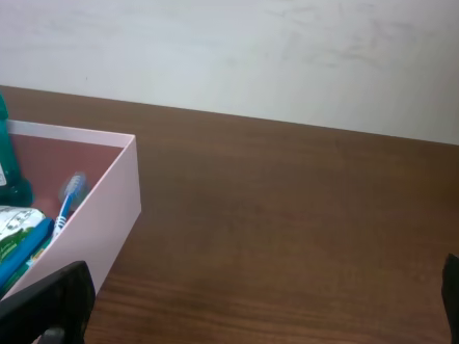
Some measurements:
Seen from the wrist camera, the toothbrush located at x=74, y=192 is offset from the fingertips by seventeen centimetres to the left.
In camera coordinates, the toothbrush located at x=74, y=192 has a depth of thirty-two centimetres.
